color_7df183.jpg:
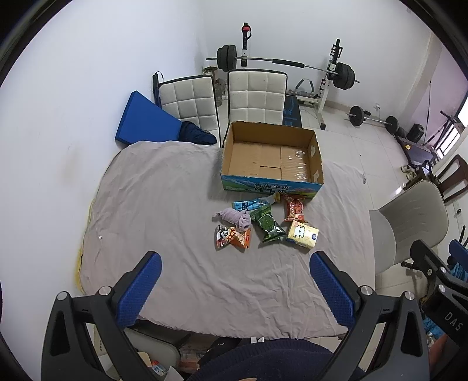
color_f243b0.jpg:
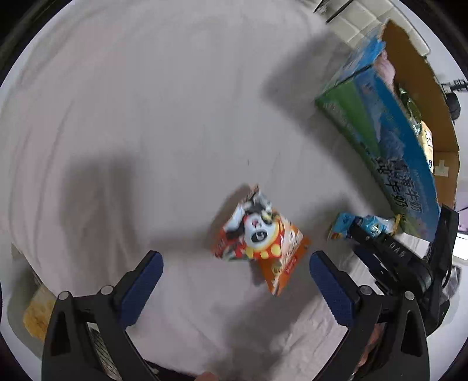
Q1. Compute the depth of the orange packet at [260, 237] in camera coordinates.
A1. about 164 mm

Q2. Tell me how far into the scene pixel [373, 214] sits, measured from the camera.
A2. about 222 mm

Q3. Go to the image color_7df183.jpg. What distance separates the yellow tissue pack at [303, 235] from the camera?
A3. about 488 mm

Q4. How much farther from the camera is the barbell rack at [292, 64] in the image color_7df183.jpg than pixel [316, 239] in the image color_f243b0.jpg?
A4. 1146 mm

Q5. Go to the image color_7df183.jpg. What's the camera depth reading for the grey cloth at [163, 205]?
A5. about 576 mm

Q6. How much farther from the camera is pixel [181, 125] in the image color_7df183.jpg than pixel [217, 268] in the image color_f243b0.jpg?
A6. 860 mm

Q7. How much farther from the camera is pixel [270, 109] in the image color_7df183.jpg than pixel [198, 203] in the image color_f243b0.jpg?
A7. 916 mm

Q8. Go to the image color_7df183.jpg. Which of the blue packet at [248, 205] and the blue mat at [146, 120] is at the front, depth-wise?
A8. the blue packet

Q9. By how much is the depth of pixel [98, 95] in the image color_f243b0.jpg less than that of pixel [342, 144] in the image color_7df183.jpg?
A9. 1511 mm

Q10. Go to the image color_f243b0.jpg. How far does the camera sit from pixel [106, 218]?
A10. about 156 mm

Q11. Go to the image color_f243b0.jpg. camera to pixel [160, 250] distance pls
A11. about 170 mm

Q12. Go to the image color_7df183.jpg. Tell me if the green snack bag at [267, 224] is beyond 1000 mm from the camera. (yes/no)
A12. no

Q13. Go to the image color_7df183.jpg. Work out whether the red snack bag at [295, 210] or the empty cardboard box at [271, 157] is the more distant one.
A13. the empty cardboard box

